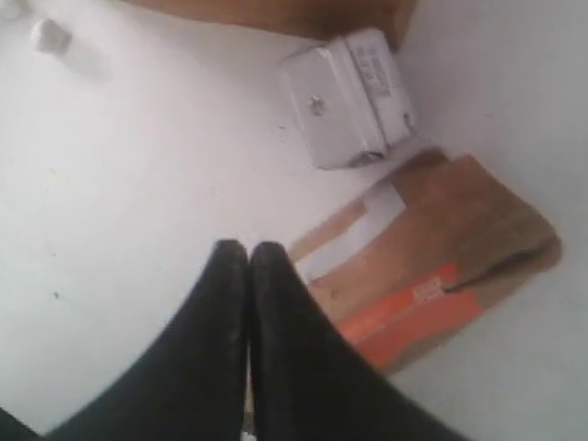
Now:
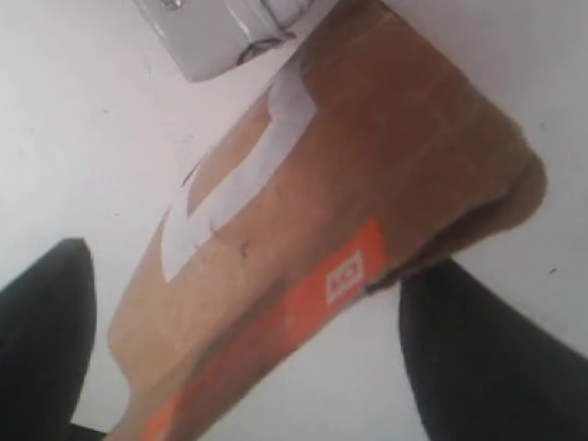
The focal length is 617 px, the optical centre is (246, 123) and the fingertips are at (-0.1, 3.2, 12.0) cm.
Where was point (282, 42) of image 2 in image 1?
[383, 159]
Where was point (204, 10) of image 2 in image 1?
[337, 121]
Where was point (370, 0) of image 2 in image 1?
[442, 156]
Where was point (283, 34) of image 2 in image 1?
[387, 153]
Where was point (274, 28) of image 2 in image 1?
[383, 146]
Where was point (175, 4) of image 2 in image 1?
[318, 112]
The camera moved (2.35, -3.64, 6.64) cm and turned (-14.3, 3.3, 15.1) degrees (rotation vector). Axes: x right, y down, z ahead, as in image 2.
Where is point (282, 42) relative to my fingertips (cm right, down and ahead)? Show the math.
Match in image 1: (383, 159)
Lens distortion: small
Corrected for the turn = (383, 159) rotated by (14.3, -3.3, -15.1) degrees = (333, -27)
Shift in y = -27 − 42 = -69 px
Pixels from centre = -27 − 123 = -150 px
Depth = (focal length × move down − pixels from centre × move ahead) / shift = (617 × (-3.64) − (-150) × 6.64) / (-69) = (-2245.88 − (-996)) / (-69) = -1249.88 / (-69) = 18.1 cm
Right of the camera = (x − centre x) × depth / focal length = (282 − 246) × 18.1 / 617 = 1.1 cm
Down from the camera = (y − centre y) × depth / focal length = (42 − 123) × 18.1 / 617 = -2.4 cm
From the fingertips = (right, down, depth) − fingertips = (1.1, -2.4, 18.1) − (-0.1, 3.2, 12.0) = (1.2, -5.6, 6.1) cm
Is that point where the fingertips would close? no
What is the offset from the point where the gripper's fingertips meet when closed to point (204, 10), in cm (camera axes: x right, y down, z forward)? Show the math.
Match in image 1: (337, 121)
Lens distortion: small
Corrected for the turn = (337, 121) rotated by (14.3, -3.3, -15.1) degrees = (279, -54)
Shift in x = 279 − 204 = 75 px
Pixels from centre = 279 − 246 = 33 px
Depth = (focal length × move right − pixels from centre × move ahead) / shift = (617 × 2.35 − 33 × 6.64) / 75 = (1449.95 − 219.12) / 75 = 1230.83 / 75 = 16.4 cm
Right of the camera = (x − centre x) × depth / focal length = (204 − 246) × 16.4 / 617 = -1.1 cm
Down from the camera = (y − centre y) × depth / focal length = (10 − 123) × 16.4 / 617 = -3.0 cm
From the fingertips = (right, down, depth) − fingertips = (-1.1, -3.0, 16.4) − (-0.1, 3.2, 12.0) = (-1.0, -6.2, 4.4) cm
Is that point where the fingertips would close? no
